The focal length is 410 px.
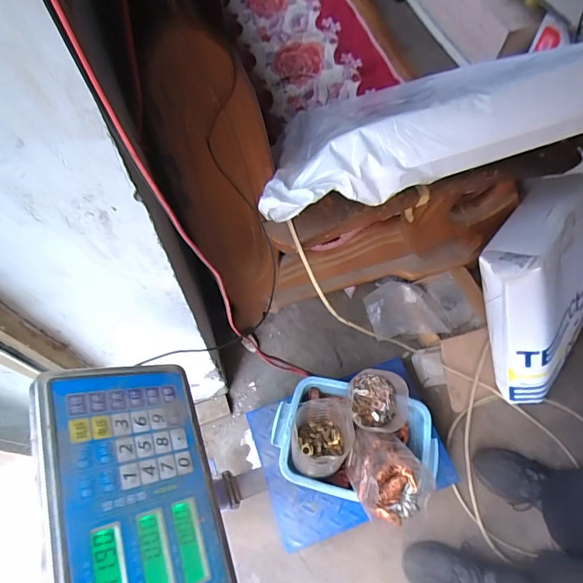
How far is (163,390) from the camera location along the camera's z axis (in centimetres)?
41.6

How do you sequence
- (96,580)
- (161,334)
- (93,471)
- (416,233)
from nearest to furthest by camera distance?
(96,580)
(93,471)
(161,334)
(416,233)

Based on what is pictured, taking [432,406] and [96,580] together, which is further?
[432,406]

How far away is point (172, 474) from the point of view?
0.378 meters

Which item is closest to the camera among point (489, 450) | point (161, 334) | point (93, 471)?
point (93, 471)

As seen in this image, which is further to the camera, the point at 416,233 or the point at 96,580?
the point at 416,233

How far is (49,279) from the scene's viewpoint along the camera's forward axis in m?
0.416

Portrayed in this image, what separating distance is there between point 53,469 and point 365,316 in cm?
86.7

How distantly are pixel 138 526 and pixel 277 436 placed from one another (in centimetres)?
46.3

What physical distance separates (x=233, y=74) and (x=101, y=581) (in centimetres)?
49.4

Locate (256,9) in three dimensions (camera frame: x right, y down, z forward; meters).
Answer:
(-0.094, -0.765, 1.110)

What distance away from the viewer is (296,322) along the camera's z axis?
3.537 ft

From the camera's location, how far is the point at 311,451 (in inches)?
28.58

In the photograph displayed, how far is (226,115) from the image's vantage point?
0.496 m

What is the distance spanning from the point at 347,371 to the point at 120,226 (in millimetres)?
773

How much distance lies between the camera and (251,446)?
94.8 cm

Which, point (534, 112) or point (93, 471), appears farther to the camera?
point (534, 112)

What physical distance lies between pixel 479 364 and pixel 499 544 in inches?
14.95

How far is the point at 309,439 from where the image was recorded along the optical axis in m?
0.741

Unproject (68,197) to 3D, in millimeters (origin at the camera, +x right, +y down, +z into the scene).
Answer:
(-181, -76, 332)

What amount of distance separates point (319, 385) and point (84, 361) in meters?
0.416

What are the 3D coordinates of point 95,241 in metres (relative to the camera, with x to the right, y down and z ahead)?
(-0.186, -0.048, 0.387)

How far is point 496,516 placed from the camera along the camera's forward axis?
2.887ft
